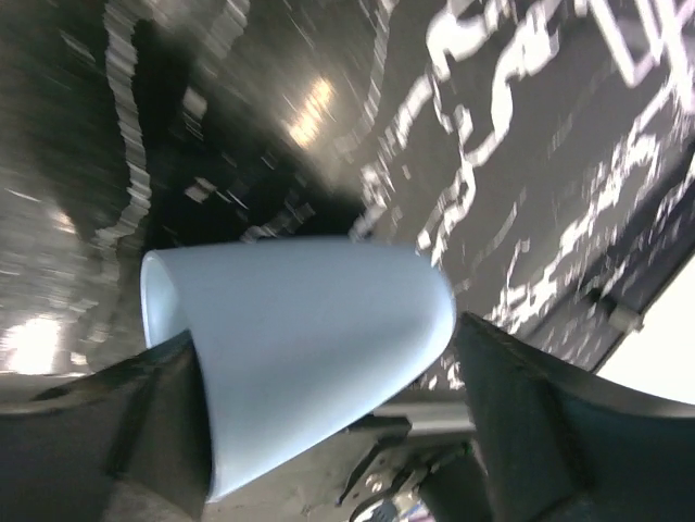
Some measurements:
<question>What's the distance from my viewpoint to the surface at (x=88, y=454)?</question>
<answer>61 millimeters</answer>
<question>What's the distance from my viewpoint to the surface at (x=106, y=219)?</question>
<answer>140 millimeters</answer>
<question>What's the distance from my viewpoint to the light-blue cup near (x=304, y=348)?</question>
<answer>117 millimeters</answer>
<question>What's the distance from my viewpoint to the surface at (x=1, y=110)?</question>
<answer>112 millimeters</answer>
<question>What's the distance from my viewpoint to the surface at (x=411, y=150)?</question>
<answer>183 millimeters</answer>
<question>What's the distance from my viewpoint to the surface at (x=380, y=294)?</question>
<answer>141 millimeters</answer>
